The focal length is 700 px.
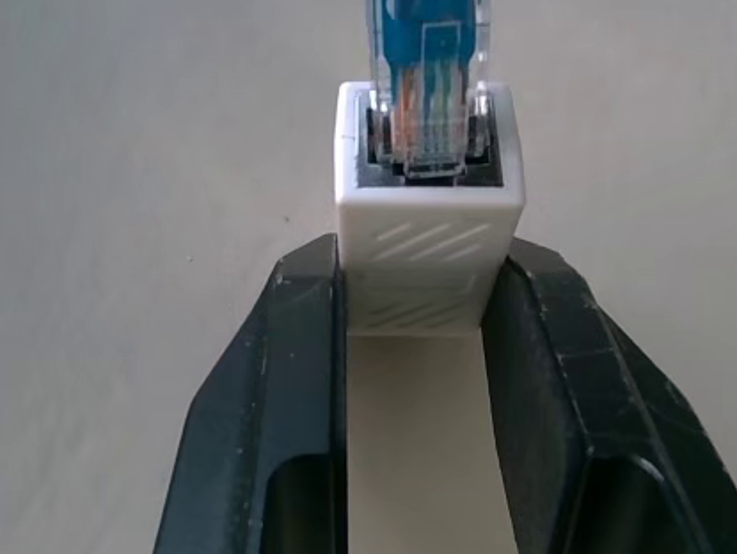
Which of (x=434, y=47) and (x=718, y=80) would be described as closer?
(x=434, y=47)

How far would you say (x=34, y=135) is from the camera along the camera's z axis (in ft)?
0.353

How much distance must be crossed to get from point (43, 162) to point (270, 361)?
6.1 centimetres

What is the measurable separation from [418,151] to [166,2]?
66 mm

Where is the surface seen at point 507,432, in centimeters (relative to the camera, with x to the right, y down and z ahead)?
(1.6, 1.8, 8.2)

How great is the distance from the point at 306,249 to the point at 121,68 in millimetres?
51

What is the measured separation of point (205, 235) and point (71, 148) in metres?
0.026

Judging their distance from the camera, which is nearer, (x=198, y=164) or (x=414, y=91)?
(x=414, y=91)

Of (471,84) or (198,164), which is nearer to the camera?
(471,84)

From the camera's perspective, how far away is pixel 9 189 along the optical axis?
4.14 inches

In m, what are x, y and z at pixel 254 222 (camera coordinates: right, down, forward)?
(-0.018, -0.009, 0.109)

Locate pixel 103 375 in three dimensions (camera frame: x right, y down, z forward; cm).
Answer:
(-3.8, 1.4, 10.1)

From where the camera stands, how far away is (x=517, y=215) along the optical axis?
0.079m

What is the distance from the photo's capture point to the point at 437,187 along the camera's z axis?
79mm

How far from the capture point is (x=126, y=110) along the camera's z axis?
0.363 ft

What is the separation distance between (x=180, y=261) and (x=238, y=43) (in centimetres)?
4.0

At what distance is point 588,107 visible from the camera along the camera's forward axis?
11.8cm

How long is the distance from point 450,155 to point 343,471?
0.117 feet

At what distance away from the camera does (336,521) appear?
65 millimetres

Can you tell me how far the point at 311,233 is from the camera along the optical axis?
4.28 inches

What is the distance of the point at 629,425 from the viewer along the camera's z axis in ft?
0.211
